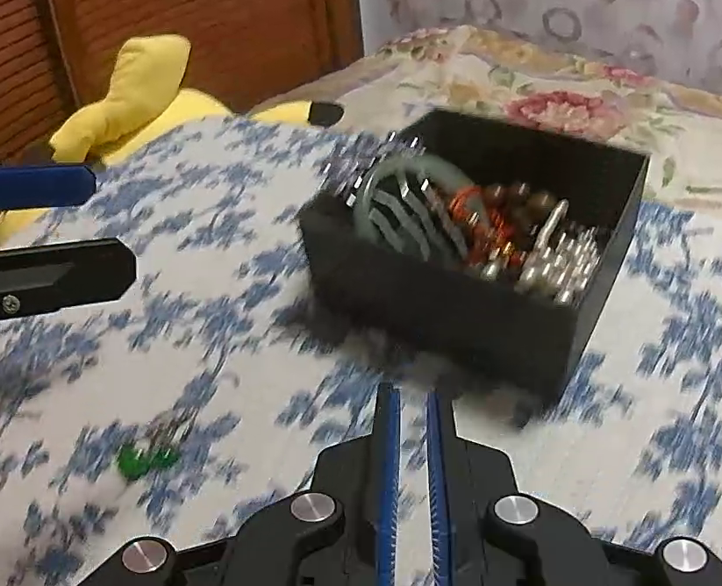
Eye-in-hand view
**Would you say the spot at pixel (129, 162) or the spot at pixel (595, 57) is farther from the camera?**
spot at pixel (595, 57)

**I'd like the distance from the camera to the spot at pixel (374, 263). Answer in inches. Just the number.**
8.6

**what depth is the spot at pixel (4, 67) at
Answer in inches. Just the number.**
27.6

